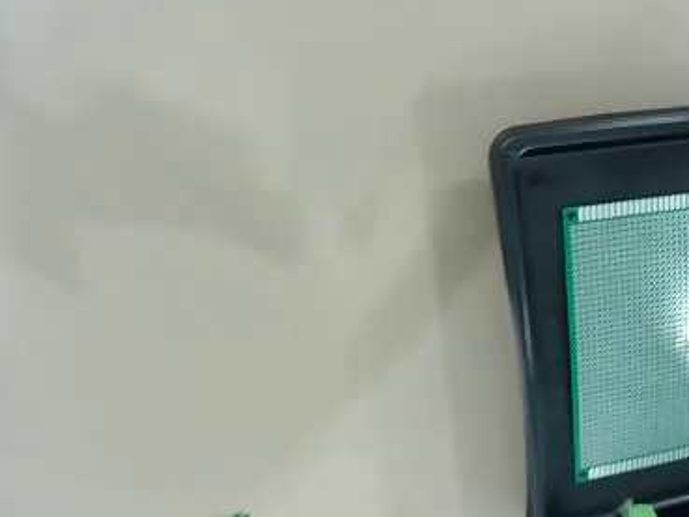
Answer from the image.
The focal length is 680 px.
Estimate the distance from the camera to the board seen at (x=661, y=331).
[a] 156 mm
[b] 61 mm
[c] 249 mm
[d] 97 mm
c
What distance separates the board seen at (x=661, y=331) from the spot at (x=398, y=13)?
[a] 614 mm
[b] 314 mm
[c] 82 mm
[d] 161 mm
d
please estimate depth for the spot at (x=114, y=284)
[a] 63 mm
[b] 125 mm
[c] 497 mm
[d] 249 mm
d
